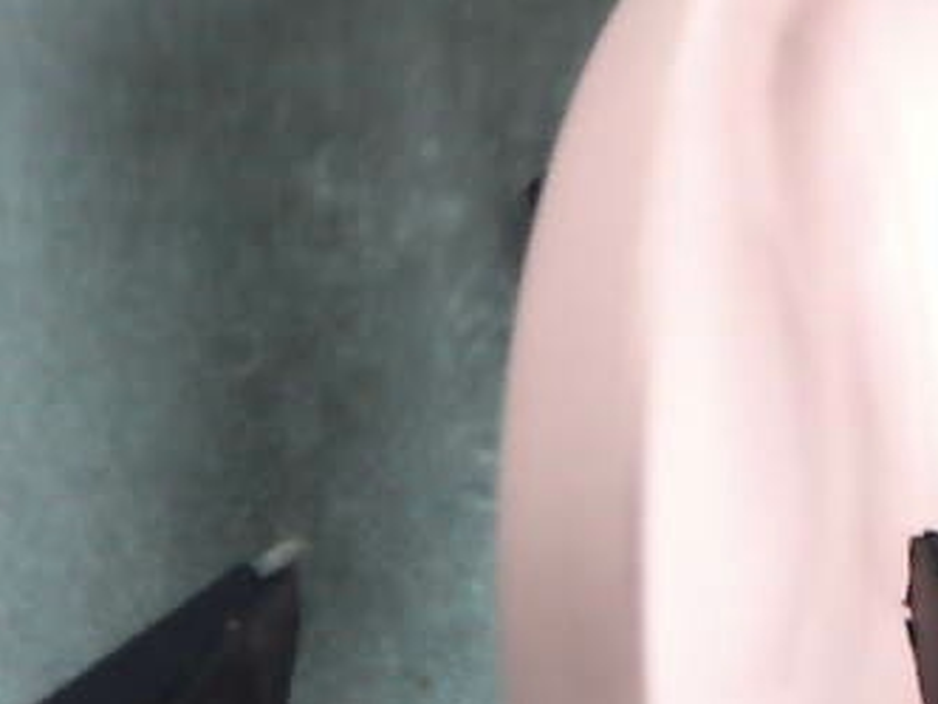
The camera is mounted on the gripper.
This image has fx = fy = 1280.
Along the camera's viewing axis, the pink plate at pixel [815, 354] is two hundred thirty-six millimetres out.
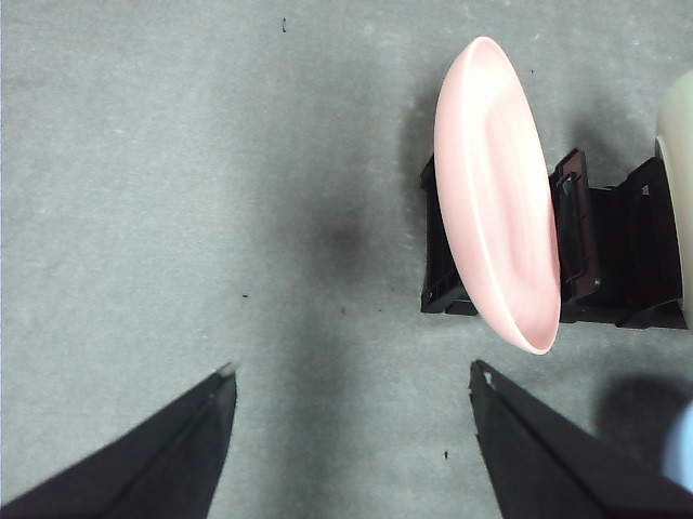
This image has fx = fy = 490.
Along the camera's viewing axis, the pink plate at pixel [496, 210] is three hundred seventy-one millimetres out.
